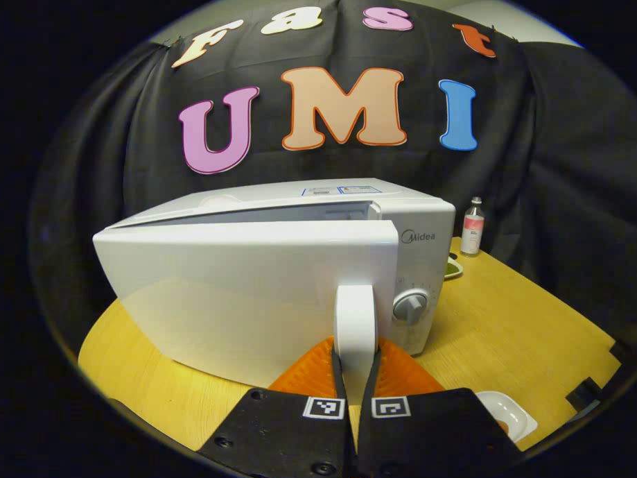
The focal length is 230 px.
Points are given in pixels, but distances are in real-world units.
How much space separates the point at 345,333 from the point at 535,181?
36.54 inches

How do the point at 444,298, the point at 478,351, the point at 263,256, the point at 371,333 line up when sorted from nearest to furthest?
the point at 371,333
the point at 263,256
the point at 478,351
the point at 444,298

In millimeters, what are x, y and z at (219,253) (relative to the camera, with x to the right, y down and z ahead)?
(-64, 10, 131)

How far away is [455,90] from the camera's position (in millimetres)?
438

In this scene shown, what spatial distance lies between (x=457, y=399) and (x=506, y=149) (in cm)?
85.7

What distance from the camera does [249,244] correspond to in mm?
126

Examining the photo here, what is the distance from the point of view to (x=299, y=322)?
0.14 meters

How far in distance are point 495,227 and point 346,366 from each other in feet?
2.85

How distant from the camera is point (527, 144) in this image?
0.46 meters

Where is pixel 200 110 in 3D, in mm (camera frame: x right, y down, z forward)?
(-407, -460, 525)

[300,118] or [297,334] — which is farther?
[300,118]

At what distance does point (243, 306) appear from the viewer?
14.5 cm

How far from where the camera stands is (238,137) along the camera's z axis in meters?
0.55

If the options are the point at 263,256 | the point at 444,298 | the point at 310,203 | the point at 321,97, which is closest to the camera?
the point at 263,256

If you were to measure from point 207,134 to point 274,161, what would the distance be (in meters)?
0.27

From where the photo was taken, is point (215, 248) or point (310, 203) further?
point (310, 203)

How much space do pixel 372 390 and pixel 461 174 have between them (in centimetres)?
70.5

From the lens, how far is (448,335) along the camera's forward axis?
0.28m

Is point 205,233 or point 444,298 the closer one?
point 205,233

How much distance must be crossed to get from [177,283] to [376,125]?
58.8cm

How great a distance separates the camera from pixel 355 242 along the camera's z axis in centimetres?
12.0

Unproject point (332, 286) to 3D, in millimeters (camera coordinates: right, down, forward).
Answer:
(8, 32, 131)

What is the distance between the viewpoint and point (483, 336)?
25.8 centimetres
